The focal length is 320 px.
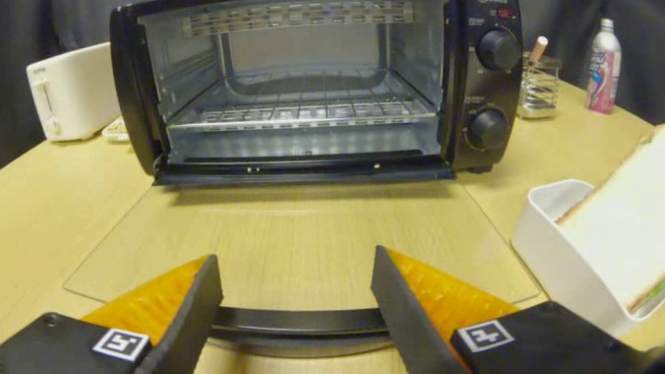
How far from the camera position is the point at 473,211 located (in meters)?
0.26

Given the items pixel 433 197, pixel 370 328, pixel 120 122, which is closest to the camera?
pixel 370 328

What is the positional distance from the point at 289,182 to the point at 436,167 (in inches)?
5.08

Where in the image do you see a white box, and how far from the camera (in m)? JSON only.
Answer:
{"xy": [554, 242], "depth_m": 0.169}

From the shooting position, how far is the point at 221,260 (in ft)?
0.73

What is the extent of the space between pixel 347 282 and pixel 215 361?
103mm

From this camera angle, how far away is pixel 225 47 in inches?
16.04

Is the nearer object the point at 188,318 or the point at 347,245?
the point at 188,318

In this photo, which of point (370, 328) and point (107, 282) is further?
point (107, 282)

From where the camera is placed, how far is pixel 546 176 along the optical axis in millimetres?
299

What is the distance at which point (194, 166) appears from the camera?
10.93 inches

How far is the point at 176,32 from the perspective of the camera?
10.16 inches

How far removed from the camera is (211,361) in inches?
5.95

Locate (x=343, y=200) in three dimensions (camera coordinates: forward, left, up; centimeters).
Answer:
(28.4, -1.0, -1.4)

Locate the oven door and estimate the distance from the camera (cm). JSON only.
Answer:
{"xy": [303, 242], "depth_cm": 24.0}

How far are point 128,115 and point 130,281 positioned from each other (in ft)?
0.54

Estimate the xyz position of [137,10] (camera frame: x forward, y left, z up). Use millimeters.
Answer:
(189, 160, 161)

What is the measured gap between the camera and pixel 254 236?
0.802ft

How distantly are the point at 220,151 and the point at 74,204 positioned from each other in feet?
0.63
